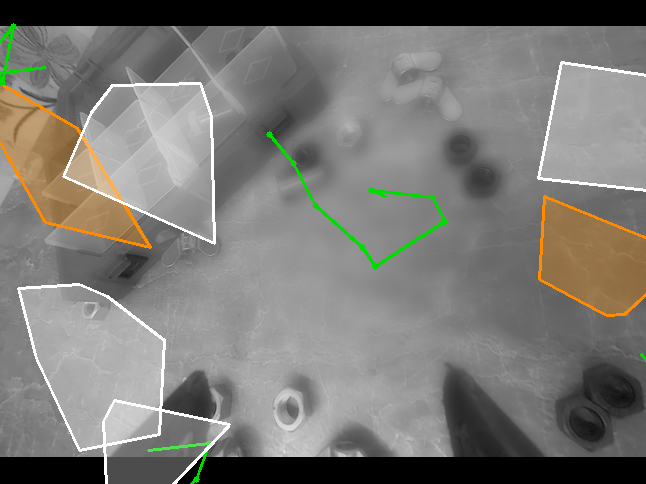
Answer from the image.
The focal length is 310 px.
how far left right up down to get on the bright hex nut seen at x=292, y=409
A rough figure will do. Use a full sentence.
To center the bright hex nut seen at x=292, y=409 on the tool axis, the gripper moves 0.02 m to the left and 0.13 m down.
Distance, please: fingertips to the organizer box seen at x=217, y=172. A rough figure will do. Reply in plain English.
Straight-line range from the fingertips to the organizer box seen at x=217, y=172: 0.22 m.
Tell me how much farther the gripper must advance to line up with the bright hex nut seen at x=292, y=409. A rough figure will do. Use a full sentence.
To be level with the bright hex nut seen at x=292, y=409, the gripper must still advance 0.08 m.
